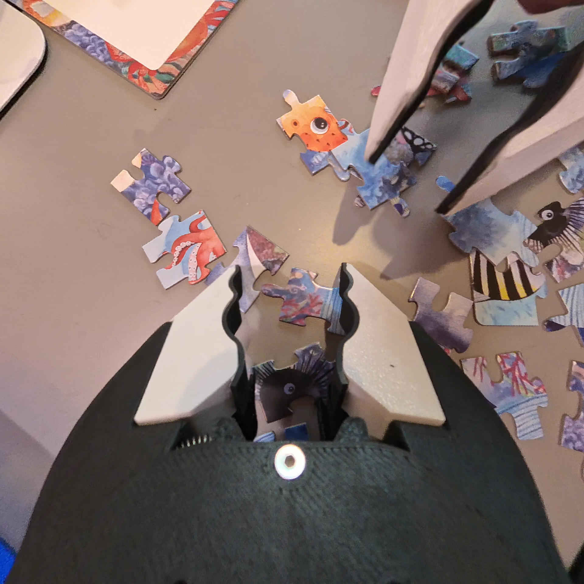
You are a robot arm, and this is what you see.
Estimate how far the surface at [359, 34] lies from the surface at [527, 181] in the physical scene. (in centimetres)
About 14.9cm.
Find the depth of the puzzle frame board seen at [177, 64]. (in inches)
About 6.9in.
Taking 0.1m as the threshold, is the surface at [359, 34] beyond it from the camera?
Yep.
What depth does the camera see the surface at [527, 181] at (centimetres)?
About 15.1cm.
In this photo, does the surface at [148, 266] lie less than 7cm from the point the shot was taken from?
Nope.
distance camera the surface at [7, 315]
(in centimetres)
About 16.4cm.
